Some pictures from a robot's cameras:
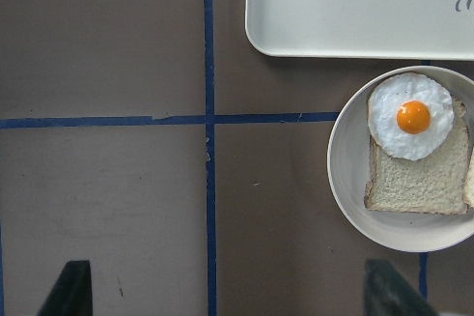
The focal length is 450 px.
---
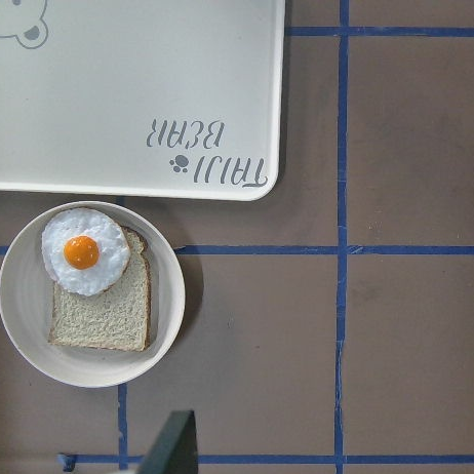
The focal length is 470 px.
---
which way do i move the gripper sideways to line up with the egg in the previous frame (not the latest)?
right
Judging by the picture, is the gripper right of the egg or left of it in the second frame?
right
